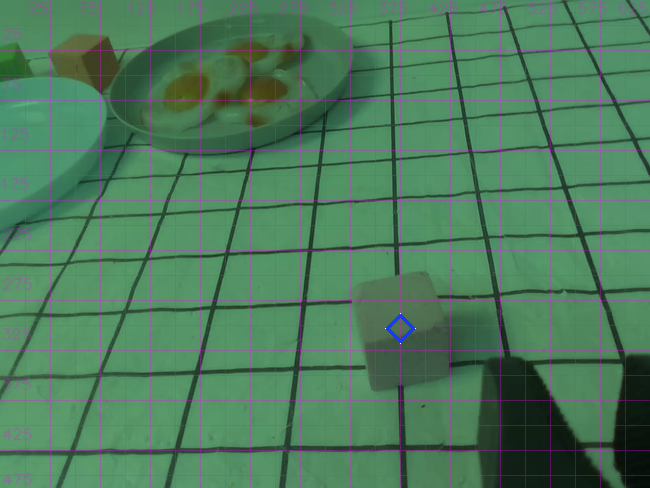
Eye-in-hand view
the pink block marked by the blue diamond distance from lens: 9.7 inches
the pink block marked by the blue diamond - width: 1.4 inches
